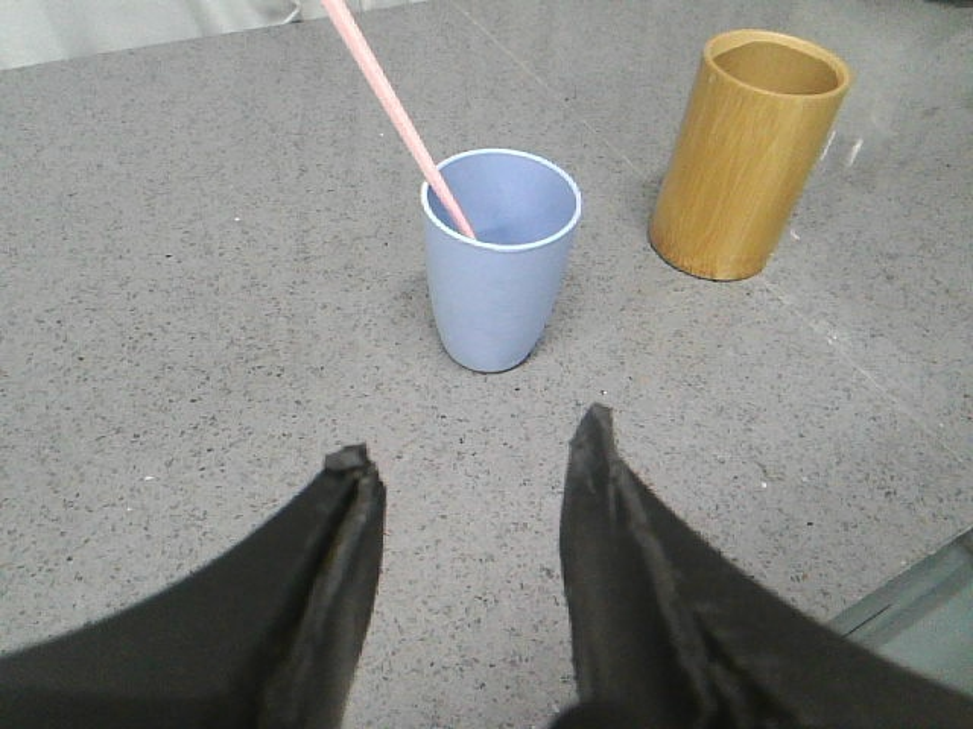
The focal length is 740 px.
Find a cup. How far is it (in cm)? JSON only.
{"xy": [499, 257], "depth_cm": 33.9}
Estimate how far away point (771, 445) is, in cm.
40.1
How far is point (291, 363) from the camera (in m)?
0.418
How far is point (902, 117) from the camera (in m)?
0.651
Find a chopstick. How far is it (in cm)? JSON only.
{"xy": [394, 107], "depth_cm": 33.4}
